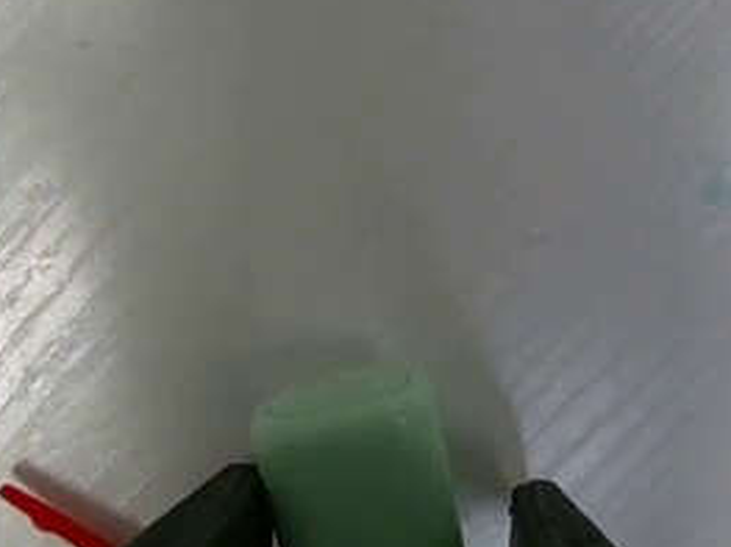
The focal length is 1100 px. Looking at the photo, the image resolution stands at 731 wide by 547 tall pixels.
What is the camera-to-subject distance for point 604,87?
13.9 cm

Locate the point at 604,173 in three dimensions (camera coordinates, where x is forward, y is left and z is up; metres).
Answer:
(0.142, -0.031, 0.013)

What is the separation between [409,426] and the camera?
5.17 inches

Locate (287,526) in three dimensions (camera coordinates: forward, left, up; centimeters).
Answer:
(13.5, 1.0, -3.1)

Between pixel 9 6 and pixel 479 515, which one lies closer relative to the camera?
pixel 9 6

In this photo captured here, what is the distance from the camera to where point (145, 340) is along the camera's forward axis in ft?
0.47

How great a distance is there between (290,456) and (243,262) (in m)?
0.03

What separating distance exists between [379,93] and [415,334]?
32mm

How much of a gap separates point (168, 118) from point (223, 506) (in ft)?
0.16

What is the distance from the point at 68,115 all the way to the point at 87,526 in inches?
2.17

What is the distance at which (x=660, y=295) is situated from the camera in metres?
0.15

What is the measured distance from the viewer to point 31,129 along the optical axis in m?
0.14

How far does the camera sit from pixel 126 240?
0.14 meters

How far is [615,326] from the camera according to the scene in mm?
148

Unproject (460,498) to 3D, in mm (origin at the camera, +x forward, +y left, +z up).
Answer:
(152, -13, -32)

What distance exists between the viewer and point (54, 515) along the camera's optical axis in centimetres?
14.6

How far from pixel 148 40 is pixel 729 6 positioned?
72 mm

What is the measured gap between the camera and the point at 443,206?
5.57 inches

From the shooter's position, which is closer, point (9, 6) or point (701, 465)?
point (9, 6)

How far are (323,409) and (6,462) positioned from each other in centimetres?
4.6
